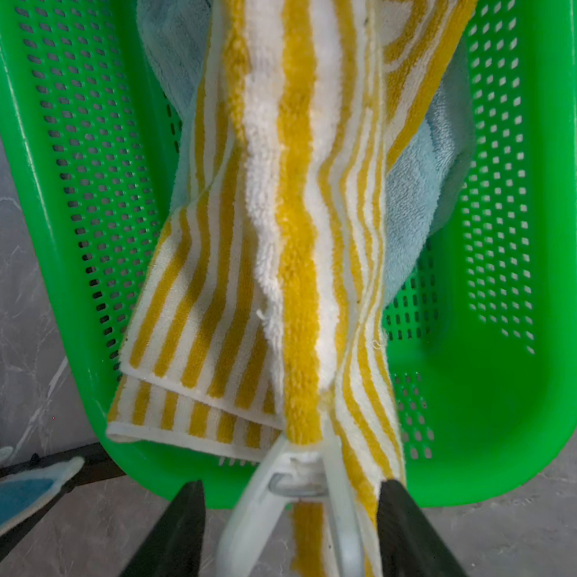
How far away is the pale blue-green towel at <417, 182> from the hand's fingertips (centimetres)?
roughly 16.5 centimetres
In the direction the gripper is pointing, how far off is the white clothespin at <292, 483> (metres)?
roughly 0.005 metres
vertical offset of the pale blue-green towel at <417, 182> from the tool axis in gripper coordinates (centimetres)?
3.9 centimetres up
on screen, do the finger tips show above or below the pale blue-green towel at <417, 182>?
below
